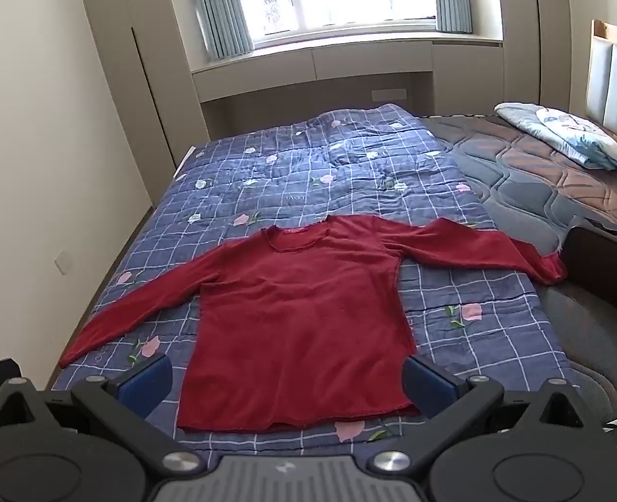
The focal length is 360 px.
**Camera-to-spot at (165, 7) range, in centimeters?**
The camera is 157 centimetres from the spot at (165, 7).

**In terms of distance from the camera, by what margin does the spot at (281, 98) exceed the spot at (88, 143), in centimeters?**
by 63 centimetres

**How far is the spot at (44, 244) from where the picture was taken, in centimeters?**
It's about 133 centimetres away.

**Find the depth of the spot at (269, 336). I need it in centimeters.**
Close to 62 centimetres.

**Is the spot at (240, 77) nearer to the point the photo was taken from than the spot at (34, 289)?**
no

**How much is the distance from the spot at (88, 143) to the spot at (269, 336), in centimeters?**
That's roughly 176 centimetres.

